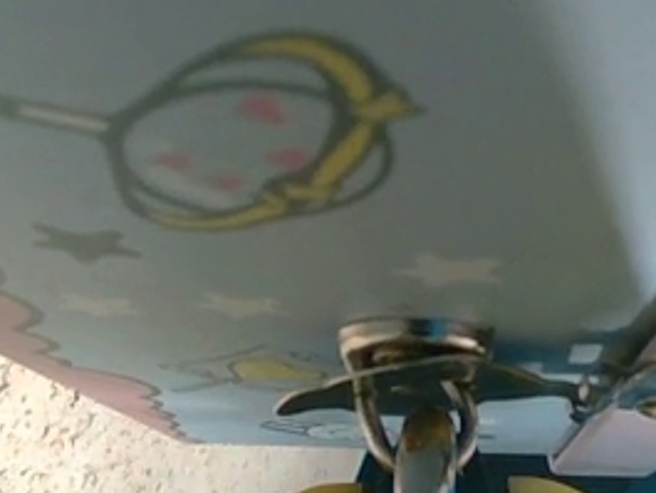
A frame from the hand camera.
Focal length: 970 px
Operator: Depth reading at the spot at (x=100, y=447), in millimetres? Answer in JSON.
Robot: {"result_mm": 244}
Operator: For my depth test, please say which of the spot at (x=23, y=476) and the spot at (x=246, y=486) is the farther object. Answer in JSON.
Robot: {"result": "spot at (x=246, y=486)"}
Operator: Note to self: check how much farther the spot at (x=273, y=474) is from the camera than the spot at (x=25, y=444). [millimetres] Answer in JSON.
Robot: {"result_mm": 209}
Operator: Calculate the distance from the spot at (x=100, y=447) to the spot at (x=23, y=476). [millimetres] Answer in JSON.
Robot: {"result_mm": 32}
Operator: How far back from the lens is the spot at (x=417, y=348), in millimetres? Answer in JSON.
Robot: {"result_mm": 79}
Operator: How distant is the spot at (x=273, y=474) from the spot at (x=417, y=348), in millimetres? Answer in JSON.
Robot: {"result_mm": 352}
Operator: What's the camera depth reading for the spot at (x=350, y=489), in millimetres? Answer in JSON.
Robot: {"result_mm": 90}
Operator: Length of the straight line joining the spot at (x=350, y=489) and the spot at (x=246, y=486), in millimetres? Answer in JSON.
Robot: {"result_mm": 304}
